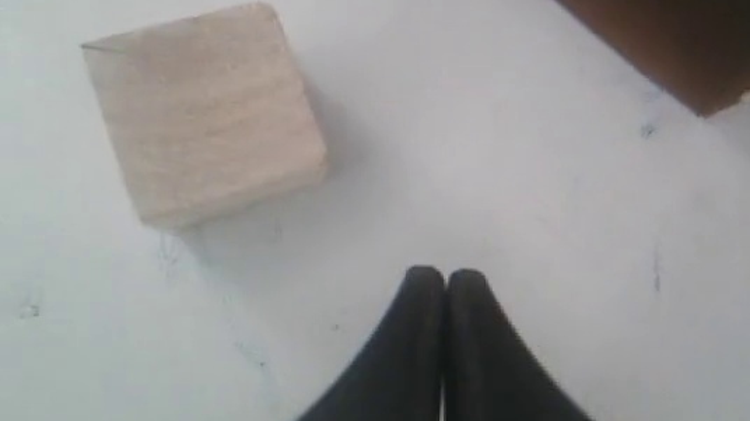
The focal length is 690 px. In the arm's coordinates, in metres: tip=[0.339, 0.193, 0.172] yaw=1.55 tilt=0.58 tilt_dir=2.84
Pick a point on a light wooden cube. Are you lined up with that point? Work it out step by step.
Light wooden cube: pixel (206, 111)
Going straight down, the gripper lands at: (361, 293)
Gap right in the image ≈ -0.056 m
Gap up in the image ≈ 0.057 m
Image right, in the arm's axes = (cos(yaw), sin(yaw)) = (cos(1.55), sin(1.55)) = (0.021, 1.000)
Image up, in the arm's axes = (-sin(yaw), cos(yaw)) = (-1.000, 0.021)
Move = gap right × image right + gap up × image up = -0.056 × (0.021, 1.000) + 0.057 × (-1.000, 0.021) = (-0.058, -0.055) m
Goal = tip + move = (0.339, 0.193) + (-0.058, -0.055) = (0.281, 0.138) m
Distance to move = √((-0.058)² + (-0.055)²) = 0.080 m
Lined up (within 0.02 m)? 0.080 ≥ 0.02, so no
